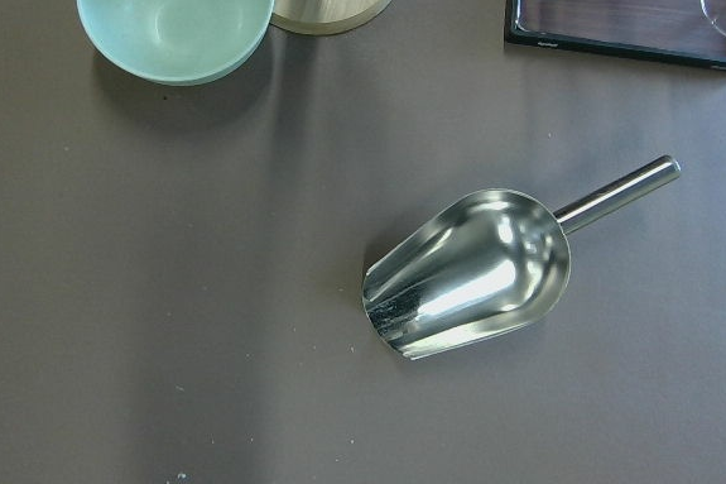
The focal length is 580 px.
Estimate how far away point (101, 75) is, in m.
0.45
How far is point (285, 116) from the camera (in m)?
0.45
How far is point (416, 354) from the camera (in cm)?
41.6
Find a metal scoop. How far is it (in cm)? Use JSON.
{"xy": [480, 272], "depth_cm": 41.9}
